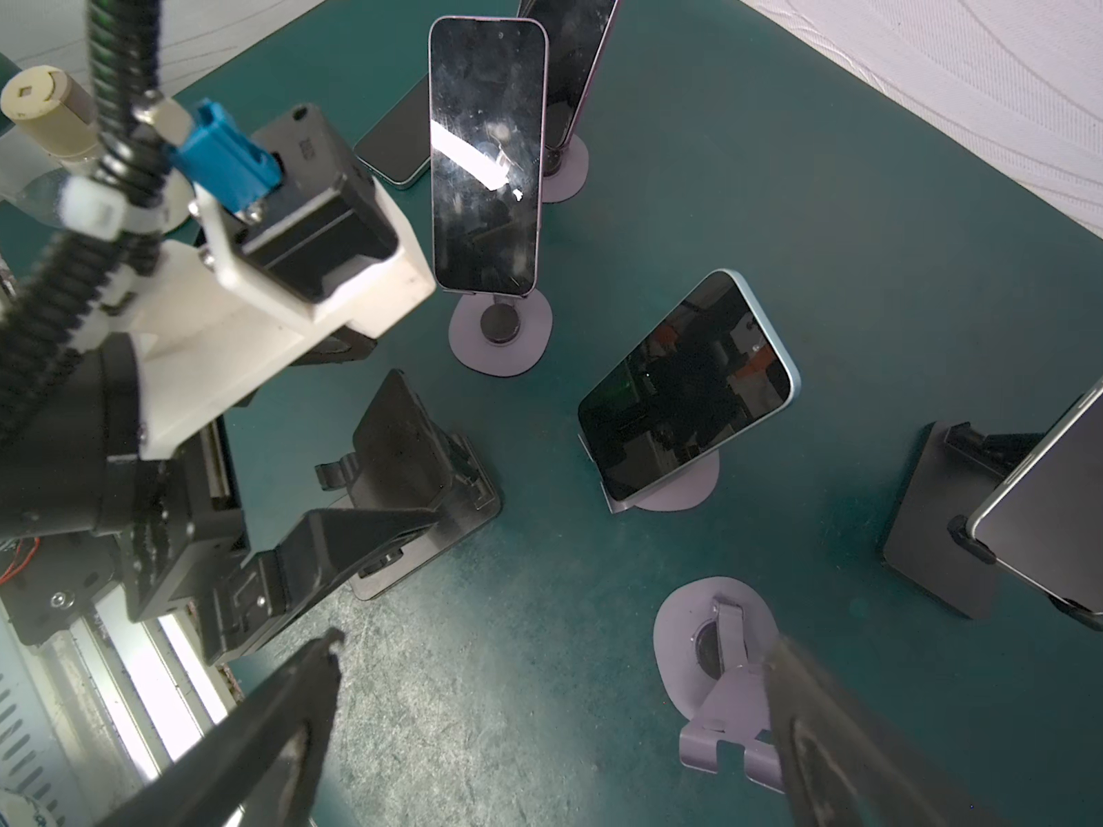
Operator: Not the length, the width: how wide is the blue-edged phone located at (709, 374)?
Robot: 7.0 cm
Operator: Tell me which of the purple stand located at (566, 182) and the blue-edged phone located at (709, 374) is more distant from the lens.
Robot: the purple stand
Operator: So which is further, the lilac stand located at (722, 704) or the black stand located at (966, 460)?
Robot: the black stand
